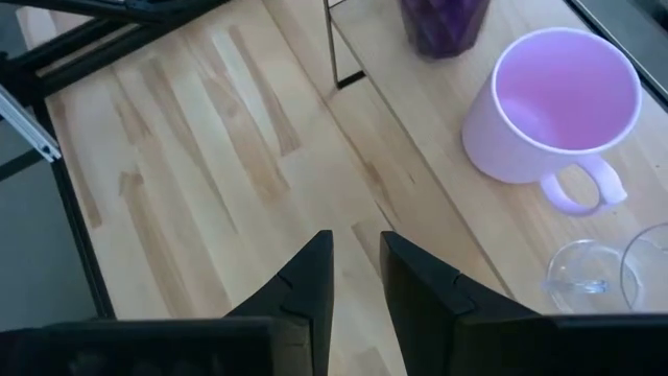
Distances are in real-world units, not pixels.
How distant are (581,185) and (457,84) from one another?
0.439 feet

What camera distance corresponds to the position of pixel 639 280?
254mm

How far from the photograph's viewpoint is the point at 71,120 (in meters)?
0.515

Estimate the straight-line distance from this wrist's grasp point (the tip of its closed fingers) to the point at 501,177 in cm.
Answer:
20.5

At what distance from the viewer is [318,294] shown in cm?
6.6

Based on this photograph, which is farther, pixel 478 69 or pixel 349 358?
pixel 349 358

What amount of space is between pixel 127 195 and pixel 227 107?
0.613 ft

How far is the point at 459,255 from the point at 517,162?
211 mm

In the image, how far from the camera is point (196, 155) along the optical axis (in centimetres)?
48.1

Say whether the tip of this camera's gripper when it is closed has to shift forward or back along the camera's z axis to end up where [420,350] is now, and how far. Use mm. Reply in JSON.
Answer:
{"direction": "back", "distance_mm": 32}

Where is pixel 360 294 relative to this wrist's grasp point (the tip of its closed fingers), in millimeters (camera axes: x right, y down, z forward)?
(24, 110, 304)

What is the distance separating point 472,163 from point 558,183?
71mm

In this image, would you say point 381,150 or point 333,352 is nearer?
point 333,352

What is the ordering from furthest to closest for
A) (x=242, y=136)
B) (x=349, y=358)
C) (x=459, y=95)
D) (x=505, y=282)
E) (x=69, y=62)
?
(x=69, y=62), (x=242, y=136), (x=349, y=358), (x=459, y=95), (x=505, y=282)

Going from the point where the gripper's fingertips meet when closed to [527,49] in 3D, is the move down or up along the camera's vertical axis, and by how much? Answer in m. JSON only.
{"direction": "up", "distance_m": 0.111}

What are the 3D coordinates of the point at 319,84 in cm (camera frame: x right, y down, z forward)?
(-1.8, -15.0, 49.1)

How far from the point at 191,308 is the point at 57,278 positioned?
0.196 metres

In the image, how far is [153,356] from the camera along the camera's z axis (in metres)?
0.034

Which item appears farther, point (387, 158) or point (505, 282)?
point (387, 158)

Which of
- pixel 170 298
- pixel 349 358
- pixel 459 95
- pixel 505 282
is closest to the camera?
pixel 505 282

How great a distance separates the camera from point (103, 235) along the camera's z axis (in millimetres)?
463

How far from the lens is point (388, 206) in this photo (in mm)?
437

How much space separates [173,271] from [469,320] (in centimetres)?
45.4

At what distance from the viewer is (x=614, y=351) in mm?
36

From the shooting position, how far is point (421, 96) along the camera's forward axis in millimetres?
312

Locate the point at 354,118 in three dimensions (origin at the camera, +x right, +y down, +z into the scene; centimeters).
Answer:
(3.0, -9.6, 47.3)

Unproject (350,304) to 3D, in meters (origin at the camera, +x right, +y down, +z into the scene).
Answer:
(0.021, 0.141, 0.411)
